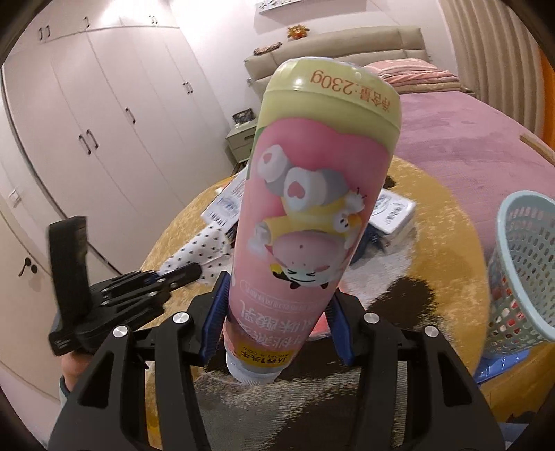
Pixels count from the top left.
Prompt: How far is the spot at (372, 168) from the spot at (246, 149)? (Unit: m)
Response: 2.185 m

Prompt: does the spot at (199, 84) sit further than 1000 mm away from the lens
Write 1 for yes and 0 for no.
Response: 1

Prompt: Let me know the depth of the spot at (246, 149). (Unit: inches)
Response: 81.9 in

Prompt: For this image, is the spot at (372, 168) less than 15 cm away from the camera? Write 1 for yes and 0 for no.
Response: 1

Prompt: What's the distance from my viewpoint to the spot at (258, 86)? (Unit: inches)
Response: 69.4 in

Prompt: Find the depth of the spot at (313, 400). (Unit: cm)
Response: 13.6 cm

